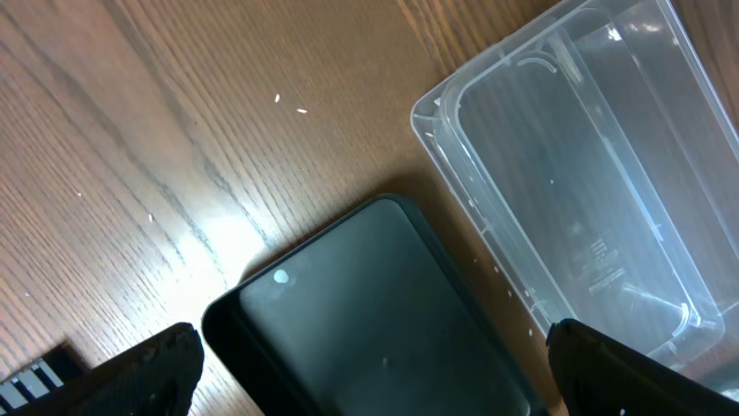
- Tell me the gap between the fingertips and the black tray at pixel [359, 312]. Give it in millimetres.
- Around 238 mm
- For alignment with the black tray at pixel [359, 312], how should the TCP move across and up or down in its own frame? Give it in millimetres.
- Left by 11 mm / down by 153 mm
